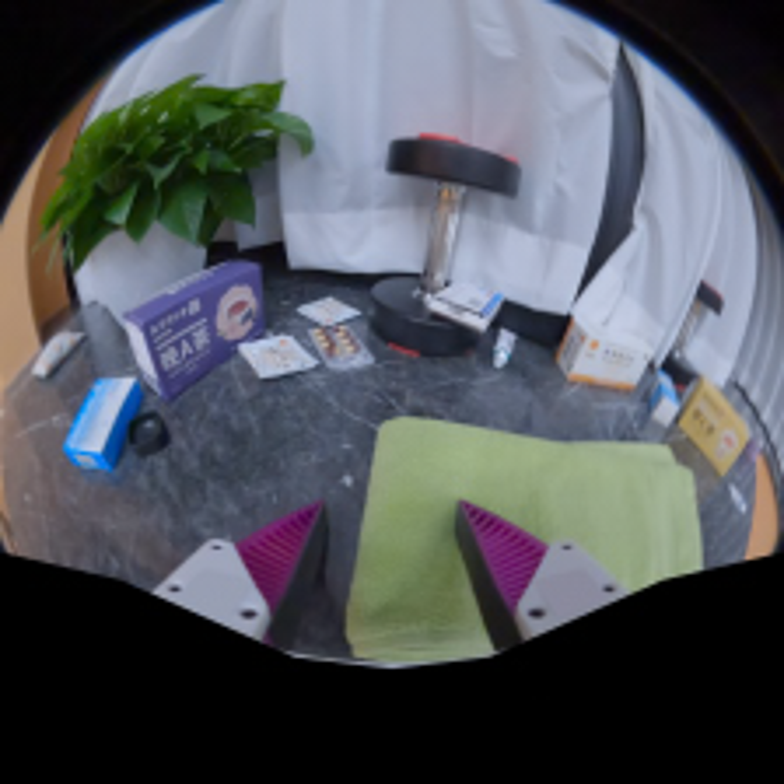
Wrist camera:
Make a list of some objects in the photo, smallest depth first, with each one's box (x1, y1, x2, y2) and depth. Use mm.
- green towel: [346, 416, 704, 662]; 202 mm
- small black round object: [130, 413, 172, 455]; 216 mm
- small black round object: [385, 136, 522, 196]; 234 mm
- purple box: [126, 262, 266, 402]; 270 mm
- white packet: [238, 336, 318, 378]; 337 mm
- black dumbbell: [371, 133, 522, 357]; 358 mm
- white orange box: [556, 318, 654, 392]; 369 mm
- pill blister pack: [308, 326, 374, 371]; 372 mm
- small white tube: [494, 329, 518, 368]; 433 mm
- white packet: [298, 298, 360, 326]; 444 mm

